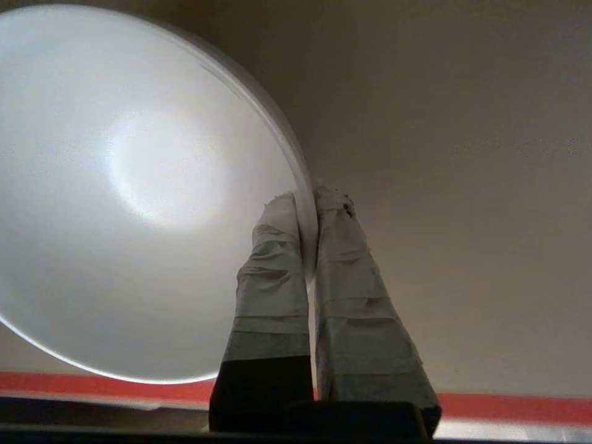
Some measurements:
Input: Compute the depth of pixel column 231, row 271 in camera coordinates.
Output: I'd estimate 157 millimeters.
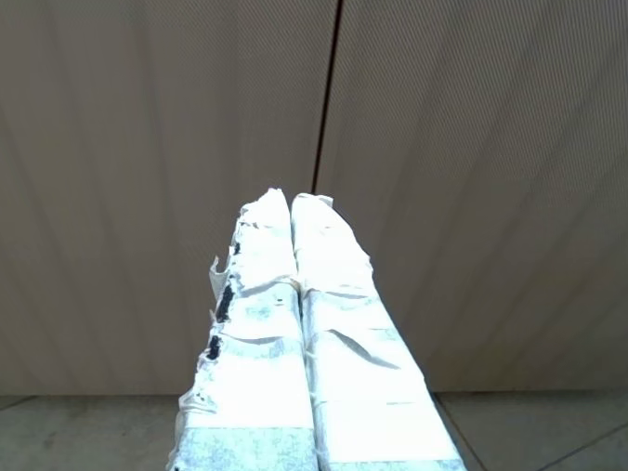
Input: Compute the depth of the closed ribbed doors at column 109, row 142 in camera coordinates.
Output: I'd estimate 359 millimeters.
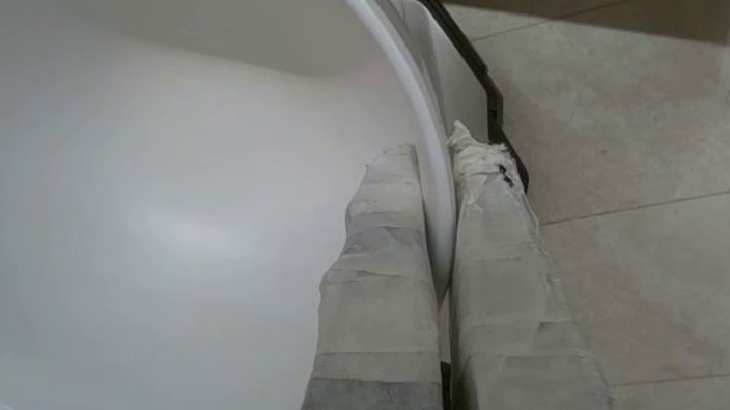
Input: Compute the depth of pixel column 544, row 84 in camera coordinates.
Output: I'd estimate 1080 millimeters.
